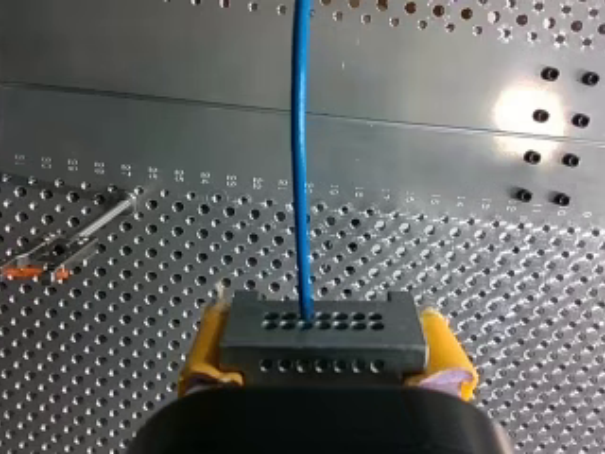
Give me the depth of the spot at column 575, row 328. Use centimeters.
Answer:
47.2 centimeters
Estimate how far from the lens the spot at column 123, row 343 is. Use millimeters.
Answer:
483 millimeters
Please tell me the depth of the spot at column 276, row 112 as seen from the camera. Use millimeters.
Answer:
429 millimeters
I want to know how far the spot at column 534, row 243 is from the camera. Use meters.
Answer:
0.452 meters
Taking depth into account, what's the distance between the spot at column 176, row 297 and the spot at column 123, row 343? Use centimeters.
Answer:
6.2 centimeters
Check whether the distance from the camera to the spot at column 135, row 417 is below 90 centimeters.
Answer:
Yes
